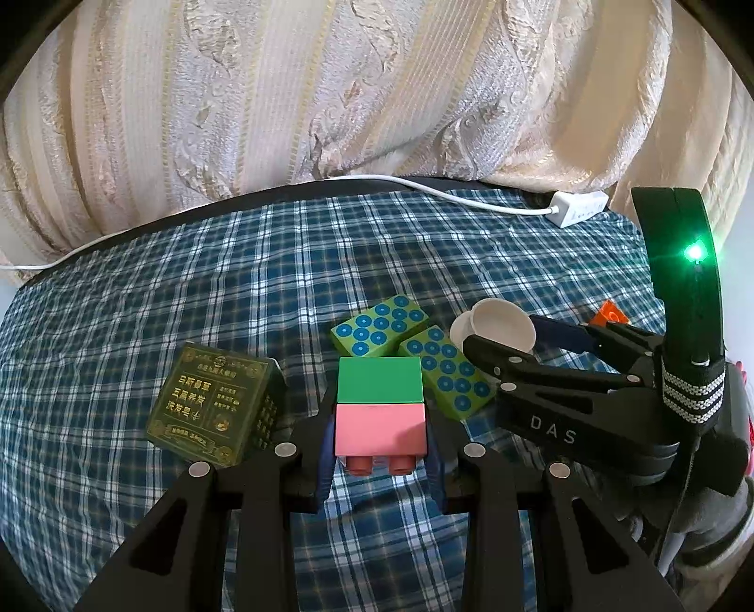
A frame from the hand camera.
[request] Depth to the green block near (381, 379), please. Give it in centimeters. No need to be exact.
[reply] Roughly 11 cm from the viewpoint.
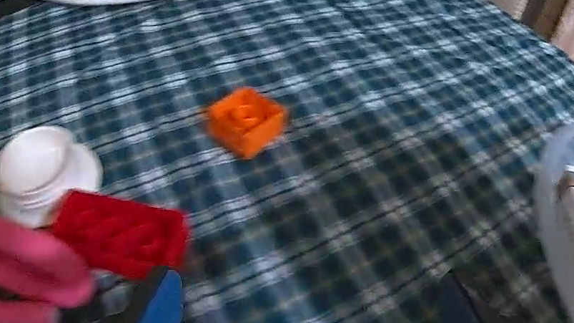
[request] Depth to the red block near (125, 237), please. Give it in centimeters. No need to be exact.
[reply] Roughly 19 cm from the viewpoint.
